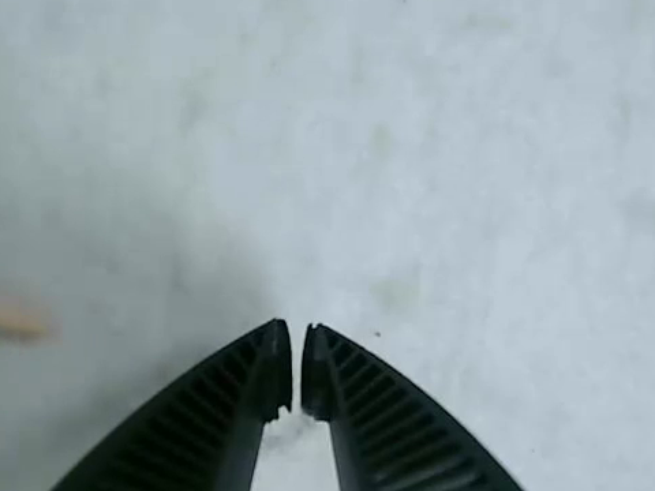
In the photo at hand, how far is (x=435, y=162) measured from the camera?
0.147 meters

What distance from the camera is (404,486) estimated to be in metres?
0.085

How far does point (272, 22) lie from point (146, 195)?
4.6cm

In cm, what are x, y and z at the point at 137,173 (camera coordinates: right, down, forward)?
(-3.9, -1.4, 12.7)

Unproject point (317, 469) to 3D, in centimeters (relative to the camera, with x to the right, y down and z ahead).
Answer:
(-0.2, 5.0, 13.6)

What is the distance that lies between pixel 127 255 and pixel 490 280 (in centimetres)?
8.5

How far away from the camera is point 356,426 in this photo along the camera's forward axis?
9.7cm

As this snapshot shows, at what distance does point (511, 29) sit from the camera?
154 mm

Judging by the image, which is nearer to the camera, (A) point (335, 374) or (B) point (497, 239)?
(A) point (335, 374)

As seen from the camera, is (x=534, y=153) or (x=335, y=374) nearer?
(x=335, y=374)

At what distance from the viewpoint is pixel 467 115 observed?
15.0 centimetres

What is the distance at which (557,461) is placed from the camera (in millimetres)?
156

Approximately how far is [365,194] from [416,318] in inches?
1.26

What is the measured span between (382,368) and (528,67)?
0.090 metres

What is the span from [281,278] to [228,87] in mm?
42

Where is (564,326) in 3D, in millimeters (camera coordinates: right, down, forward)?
(61, 21, 157)

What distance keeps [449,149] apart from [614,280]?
0.193 feet

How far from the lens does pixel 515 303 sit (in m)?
0.153

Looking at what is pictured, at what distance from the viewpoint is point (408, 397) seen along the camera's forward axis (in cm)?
10.2

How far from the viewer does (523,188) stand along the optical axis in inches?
6.08
